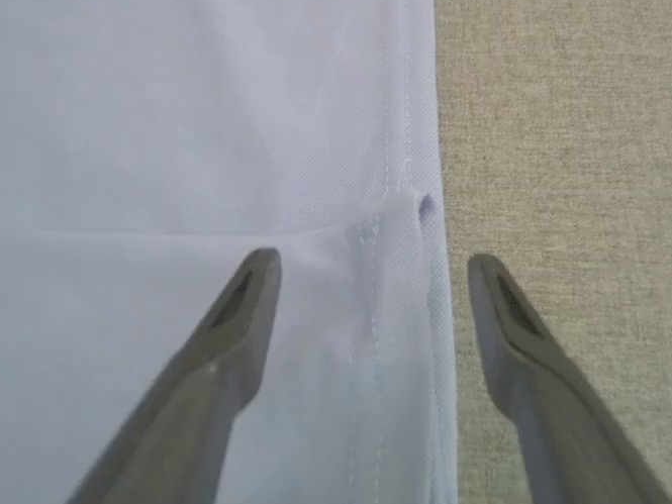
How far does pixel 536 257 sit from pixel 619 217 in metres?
0.026

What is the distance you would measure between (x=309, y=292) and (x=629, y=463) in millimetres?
88

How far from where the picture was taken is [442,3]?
0.167m

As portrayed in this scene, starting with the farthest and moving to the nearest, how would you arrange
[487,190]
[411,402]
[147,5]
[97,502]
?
[147,5] > [487,190] > [411,402] > [97,502]

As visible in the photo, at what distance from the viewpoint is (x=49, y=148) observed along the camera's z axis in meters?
0.169

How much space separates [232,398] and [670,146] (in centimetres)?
13.8

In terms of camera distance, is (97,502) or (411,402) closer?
(97,502)

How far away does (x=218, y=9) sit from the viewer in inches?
7.05

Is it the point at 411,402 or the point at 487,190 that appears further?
the point at 487,190

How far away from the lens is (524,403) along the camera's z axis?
3.11 inches

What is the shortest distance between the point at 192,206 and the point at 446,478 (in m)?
0.103

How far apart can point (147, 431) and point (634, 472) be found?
6.2 cm

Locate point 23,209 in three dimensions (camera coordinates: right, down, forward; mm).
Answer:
(-100, -14, 162)

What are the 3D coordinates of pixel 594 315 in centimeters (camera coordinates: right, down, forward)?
(6.7, 1.7, 12.7)

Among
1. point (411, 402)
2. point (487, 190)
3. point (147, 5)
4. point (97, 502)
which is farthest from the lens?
point (147, 5)

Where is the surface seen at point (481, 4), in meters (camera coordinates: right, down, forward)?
(0.050, -0.085, 0.165)

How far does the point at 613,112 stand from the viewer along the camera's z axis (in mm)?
144

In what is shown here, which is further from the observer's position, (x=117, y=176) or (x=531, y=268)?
(x=117, y=176)

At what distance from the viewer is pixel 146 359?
0.140m

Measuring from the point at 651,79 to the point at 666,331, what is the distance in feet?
0.257

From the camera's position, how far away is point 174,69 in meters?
0.172

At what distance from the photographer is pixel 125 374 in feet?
0.457

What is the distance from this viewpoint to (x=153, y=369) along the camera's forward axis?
13.8 cm
